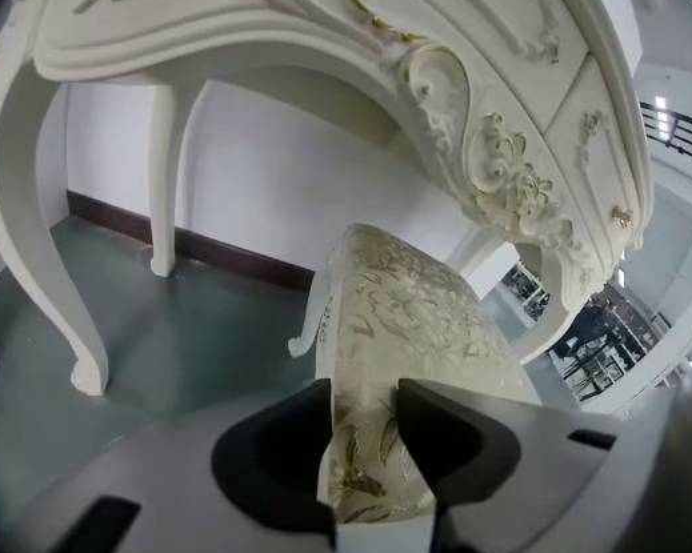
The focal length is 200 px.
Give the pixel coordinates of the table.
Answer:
[342,21]

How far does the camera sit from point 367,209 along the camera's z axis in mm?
581

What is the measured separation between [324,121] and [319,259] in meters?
0.412

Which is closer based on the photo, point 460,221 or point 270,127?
point 270,127

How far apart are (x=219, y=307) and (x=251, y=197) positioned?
338 mm

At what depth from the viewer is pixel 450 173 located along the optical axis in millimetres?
115

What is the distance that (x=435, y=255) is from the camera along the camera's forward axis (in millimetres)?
706

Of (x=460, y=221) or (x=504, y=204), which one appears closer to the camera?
(x=504, y=204)

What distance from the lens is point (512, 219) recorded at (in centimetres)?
13.5

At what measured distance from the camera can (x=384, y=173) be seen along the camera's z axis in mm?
513

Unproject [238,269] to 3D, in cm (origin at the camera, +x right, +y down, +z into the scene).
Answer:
(-38.2, -2.5, 67.7)

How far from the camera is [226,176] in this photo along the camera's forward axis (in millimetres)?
483

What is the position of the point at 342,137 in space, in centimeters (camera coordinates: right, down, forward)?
(-1.5, -34.4, 44.9)

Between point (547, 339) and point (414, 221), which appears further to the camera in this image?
point (414, 221)

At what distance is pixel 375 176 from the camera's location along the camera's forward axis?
51.7 centimetres

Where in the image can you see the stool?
(414, 308)

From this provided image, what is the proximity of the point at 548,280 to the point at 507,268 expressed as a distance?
2.110 ft

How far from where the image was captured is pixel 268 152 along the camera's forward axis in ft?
1.508

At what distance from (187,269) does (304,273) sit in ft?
1.349
